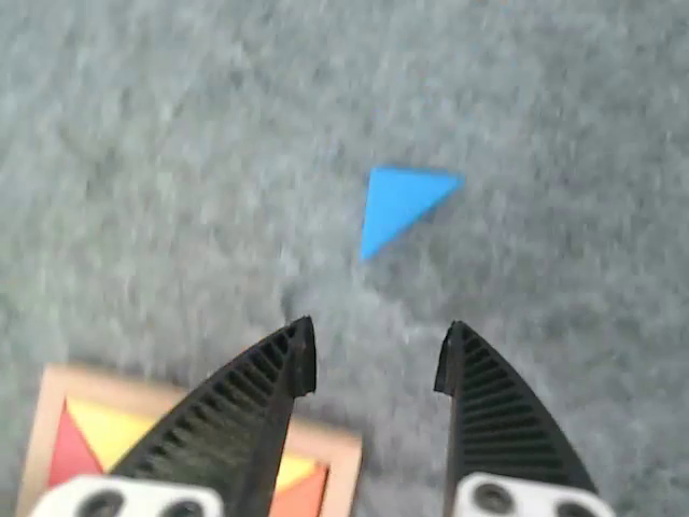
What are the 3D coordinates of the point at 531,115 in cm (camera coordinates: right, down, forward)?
(6.8, -5.5, 18.7)

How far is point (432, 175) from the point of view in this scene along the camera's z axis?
18.8 centimetres

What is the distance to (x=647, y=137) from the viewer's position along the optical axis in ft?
0.599

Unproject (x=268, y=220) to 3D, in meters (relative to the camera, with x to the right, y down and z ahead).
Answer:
(-0.034, -0.015, 0.194)

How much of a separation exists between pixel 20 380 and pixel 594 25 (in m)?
0.269

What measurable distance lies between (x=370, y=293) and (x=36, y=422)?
0.145 m

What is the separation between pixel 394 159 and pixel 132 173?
0.355 ft

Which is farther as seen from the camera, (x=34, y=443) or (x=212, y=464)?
(x=34, y=443)

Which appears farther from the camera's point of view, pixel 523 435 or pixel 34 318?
pixel 34 318

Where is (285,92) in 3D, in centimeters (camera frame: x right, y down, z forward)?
(-2.8, -6.7, 19.6)

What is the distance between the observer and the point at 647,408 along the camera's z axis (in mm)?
179

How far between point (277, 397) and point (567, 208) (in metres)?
0.134

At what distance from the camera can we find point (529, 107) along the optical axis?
0.613 ft

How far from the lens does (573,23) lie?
0.187m

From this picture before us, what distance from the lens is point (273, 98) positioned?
196 mm

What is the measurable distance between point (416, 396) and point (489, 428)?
0.095 meters

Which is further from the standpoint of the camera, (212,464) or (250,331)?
(250,331)

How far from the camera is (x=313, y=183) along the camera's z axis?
0.192 meters

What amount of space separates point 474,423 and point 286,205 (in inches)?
4.86

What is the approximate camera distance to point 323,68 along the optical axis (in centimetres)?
19.5

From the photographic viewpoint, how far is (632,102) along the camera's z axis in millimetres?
183
